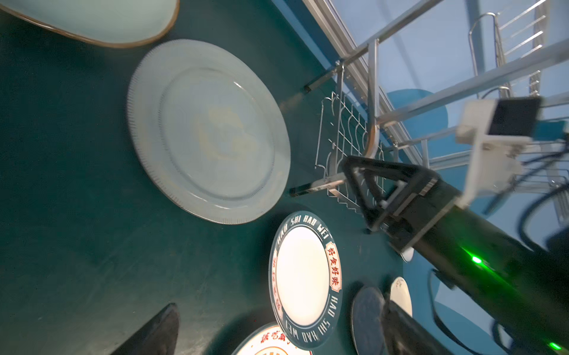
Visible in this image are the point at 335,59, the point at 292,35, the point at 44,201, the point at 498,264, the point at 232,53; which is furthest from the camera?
the point at 335,59

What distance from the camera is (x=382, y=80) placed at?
50.8 cm

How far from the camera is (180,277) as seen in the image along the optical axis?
22.2 cm

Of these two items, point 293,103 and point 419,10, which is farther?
point 293,103

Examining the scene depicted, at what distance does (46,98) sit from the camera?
0.552 feet

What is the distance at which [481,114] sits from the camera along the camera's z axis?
154 millimetres

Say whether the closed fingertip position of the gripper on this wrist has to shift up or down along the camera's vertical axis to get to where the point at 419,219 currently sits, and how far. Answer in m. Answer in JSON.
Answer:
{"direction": "up", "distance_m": 0.035}

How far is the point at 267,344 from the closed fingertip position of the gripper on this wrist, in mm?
229

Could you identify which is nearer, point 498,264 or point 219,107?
point 498,264

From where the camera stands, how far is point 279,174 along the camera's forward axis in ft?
1.040

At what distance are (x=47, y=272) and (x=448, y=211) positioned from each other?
321 millimetres

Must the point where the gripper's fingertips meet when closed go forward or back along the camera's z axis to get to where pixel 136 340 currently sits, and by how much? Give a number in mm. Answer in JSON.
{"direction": "back", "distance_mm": 21}

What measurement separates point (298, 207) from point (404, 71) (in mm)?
418

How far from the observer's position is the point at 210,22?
286 millimetres

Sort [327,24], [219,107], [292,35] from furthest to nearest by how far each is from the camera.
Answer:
[292,35], [327,24], [219,107]

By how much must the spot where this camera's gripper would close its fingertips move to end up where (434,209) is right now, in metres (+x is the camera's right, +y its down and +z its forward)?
(0.116, -0.043, 0.054)

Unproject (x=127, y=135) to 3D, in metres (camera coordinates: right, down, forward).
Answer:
(-0.155, -0.059, 0.203)

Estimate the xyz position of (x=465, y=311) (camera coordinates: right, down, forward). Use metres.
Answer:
(0.592, 0.333, 0.631)

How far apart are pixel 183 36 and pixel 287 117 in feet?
0.626

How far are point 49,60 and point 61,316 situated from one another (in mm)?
203

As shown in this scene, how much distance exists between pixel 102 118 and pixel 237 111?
15.0 centimetres

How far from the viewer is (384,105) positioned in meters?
0.529

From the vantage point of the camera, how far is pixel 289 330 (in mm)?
275

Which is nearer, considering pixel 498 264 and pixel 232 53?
pixel 498 264

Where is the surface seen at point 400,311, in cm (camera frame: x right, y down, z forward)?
(5.2, 4.5, 8.5)

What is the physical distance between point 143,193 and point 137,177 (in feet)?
0.052

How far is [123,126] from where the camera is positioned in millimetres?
201
